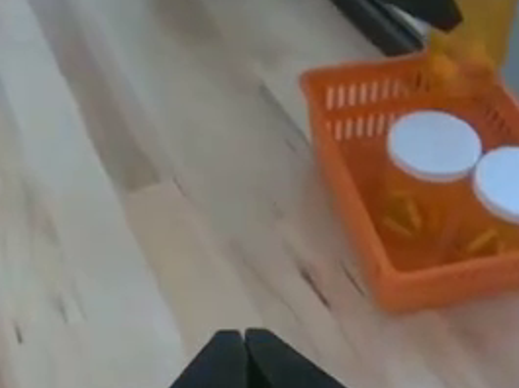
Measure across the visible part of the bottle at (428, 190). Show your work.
Real size ≈ 4.2 cm
Opposite edges: (384, 186), (468, 195)
Apparent size = √((468 - 384)² + (195 - 186)²) = 84 px
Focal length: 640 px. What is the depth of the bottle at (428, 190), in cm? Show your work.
Distance = focal length · real size / apparent size = 640 · 4.2 / 84 = 32.0 cm
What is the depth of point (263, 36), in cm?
49.4
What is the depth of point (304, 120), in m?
0.435
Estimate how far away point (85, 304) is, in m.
0.357
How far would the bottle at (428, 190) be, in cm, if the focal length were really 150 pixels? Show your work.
Distance = focal length · real size / apparent size = 150 · 4.2 / 84 = 7.5 cm
